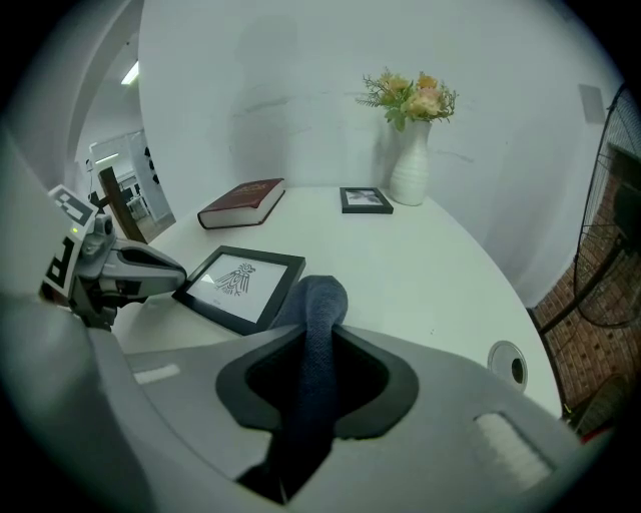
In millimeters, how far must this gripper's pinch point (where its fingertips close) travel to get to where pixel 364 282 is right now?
89

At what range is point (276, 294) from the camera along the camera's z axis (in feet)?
0.509

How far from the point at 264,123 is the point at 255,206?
340 mm

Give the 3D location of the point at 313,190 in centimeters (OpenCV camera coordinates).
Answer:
(-2.3, -19.4, 45.5)

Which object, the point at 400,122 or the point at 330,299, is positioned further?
the point at 400,122

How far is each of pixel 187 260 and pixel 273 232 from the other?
170 millimetres

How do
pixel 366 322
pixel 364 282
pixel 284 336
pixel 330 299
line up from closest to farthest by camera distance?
pixel 284 336
pixel 330 299
pixel 366 322
pixel 364 282

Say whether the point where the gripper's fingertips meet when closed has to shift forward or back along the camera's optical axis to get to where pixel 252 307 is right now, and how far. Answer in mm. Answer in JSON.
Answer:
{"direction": "forward", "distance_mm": 37}

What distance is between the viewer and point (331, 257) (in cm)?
21.0

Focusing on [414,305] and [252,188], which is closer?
[414,305]

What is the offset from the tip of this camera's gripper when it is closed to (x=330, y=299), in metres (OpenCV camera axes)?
(0.013, -0.018, 0.004)

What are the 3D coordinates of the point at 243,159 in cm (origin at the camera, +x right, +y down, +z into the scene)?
(-27.4, -32.9, 45.4)

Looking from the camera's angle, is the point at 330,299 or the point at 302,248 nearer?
the point at 330,299

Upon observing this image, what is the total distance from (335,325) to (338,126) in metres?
0.501

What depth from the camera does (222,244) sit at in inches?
9.95

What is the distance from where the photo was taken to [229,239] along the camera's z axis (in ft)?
0.865

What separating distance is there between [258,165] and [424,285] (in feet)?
1.877

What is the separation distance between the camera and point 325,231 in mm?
262

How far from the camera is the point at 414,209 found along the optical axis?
32.2cm

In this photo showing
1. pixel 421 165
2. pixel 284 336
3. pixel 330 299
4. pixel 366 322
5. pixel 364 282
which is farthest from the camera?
pixel 421 165

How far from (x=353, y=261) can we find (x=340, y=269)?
0.076 feet

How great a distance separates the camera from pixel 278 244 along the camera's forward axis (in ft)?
0.789

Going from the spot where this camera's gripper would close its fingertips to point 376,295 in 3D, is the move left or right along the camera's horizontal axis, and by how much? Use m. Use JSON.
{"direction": "right", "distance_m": 0.067}

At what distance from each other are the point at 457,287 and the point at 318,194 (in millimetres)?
387

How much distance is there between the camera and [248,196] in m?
0.315

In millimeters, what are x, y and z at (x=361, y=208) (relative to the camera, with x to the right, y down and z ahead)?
(85, -93, 311)

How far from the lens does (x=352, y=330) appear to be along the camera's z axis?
0.298ft
